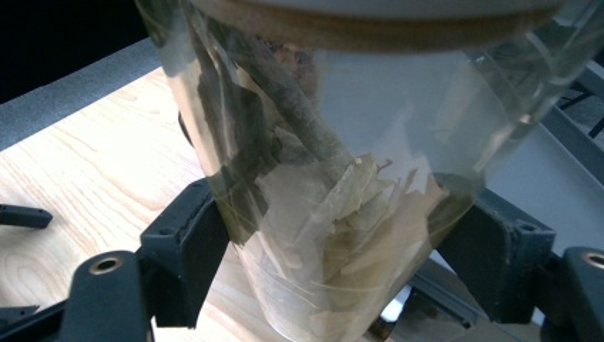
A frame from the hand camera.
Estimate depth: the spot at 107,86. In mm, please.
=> 1355 mm
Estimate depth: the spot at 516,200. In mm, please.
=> 221 mm
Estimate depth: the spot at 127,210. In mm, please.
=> 341 mm
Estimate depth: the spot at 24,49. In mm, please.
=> 1081 mm
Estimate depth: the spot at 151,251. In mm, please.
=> 66 mm
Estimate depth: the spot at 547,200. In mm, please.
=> 223 mm
